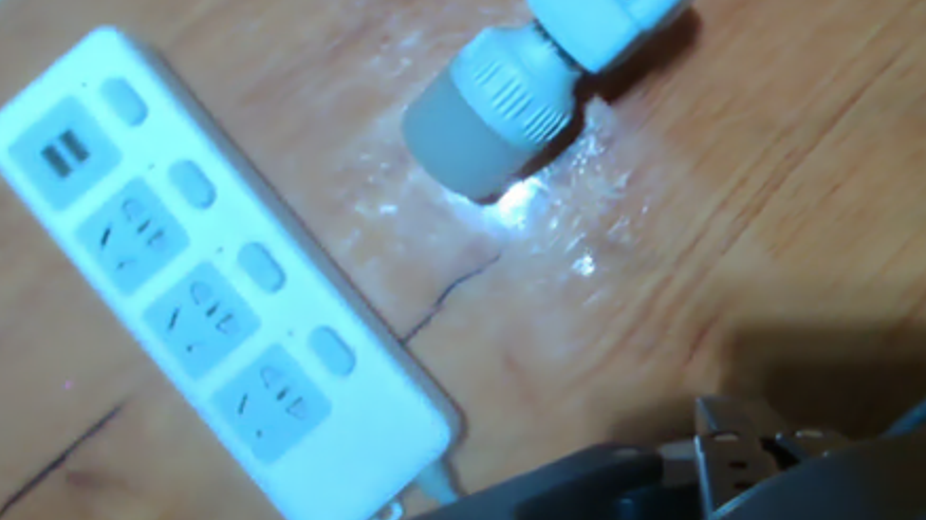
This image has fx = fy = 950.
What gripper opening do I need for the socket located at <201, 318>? 3.3 centimeters
